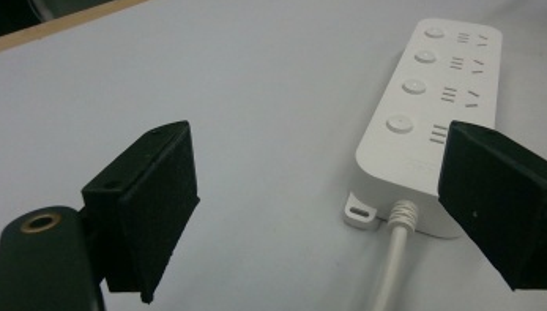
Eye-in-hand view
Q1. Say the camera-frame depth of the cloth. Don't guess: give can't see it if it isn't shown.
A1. can't see it

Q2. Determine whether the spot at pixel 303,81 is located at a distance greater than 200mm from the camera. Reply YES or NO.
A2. YES

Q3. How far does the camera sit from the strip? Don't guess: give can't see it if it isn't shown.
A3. ~201mm

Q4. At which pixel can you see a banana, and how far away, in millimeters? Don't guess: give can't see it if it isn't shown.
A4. can't see it

